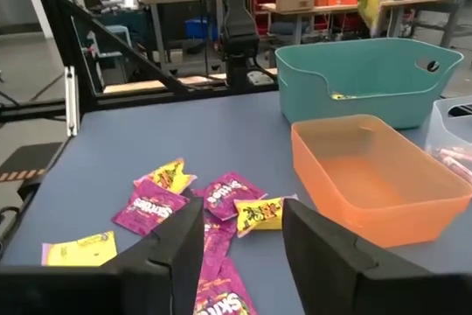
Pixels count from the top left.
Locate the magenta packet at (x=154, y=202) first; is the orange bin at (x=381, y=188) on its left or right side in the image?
right
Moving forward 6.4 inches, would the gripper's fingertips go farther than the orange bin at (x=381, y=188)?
nope
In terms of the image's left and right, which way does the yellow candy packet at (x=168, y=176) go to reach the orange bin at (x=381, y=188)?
right
